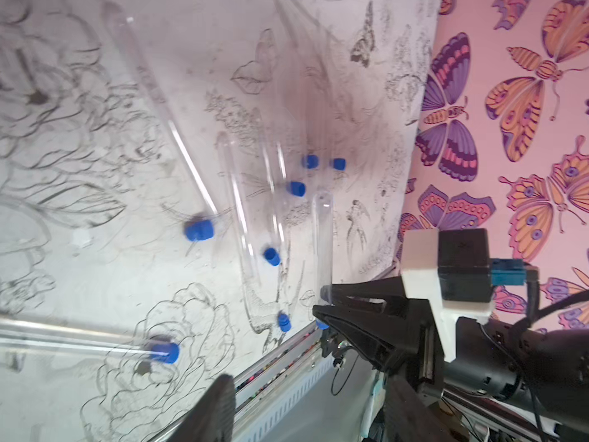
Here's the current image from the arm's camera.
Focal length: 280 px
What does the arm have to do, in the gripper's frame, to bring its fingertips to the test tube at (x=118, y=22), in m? Left: 0.117 meters / up: 0.117 meters / forward: 0.142 meters
